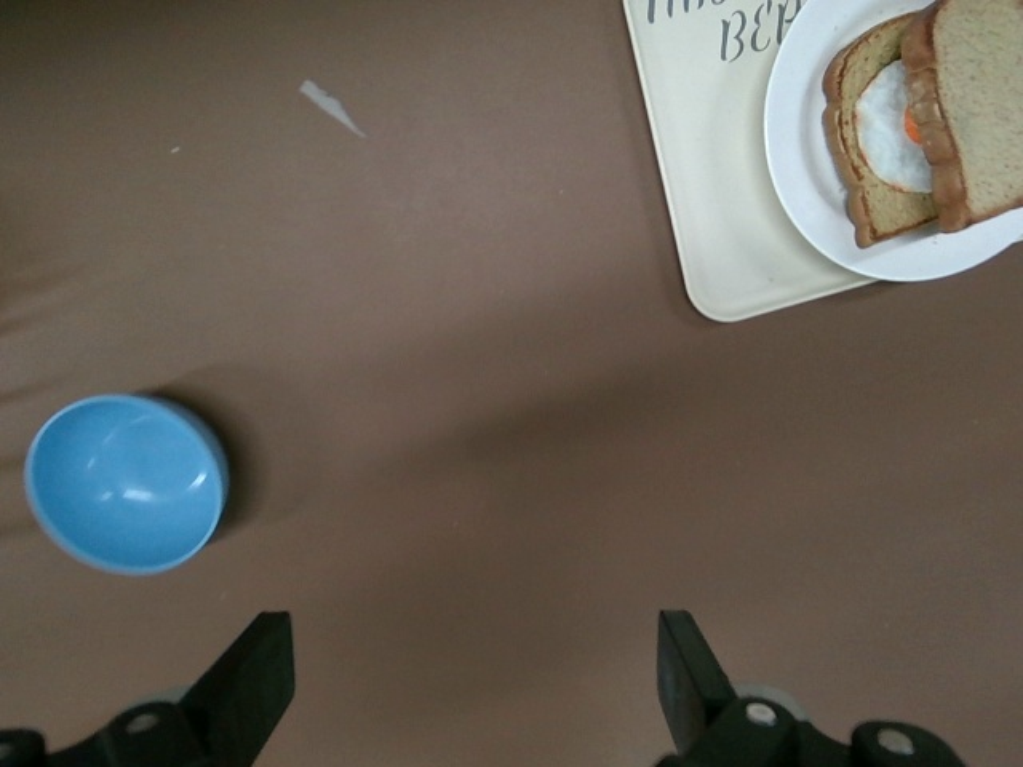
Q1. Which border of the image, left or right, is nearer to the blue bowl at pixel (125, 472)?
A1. left

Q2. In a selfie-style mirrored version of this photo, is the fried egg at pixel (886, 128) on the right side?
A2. no

